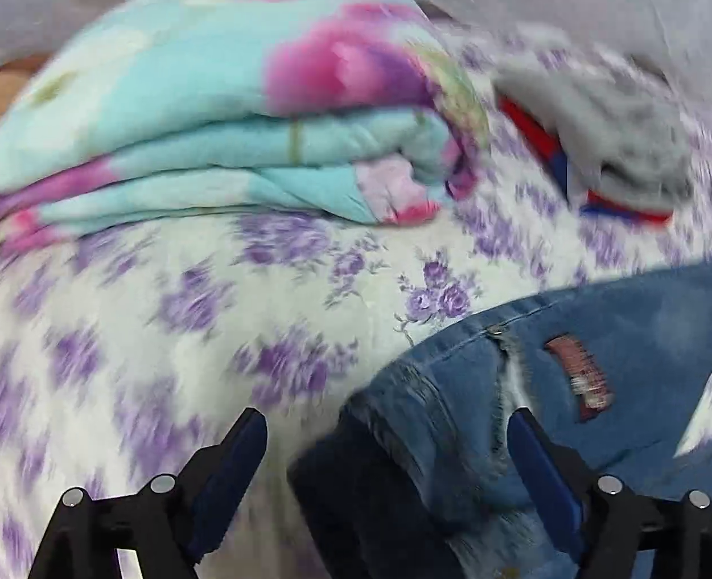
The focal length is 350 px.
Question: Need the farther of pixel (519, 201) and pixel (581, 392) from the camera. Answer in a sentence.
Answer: Pixel (519, 201), it's more distant.

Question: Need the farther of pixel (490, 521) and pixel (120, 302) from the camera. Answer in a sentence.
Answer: Pixel (120, 302), it's more distant.

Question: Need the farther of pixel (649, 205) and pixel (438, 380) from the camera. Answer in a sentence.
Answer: Pixel (649, 205), it's more distant.

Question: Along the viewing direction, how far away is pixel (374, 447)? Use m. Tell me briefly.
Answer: 0.143 metres.

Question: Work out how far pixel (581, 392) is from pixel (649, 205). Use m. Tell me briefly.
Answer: Around 0.279 metres, point to point.

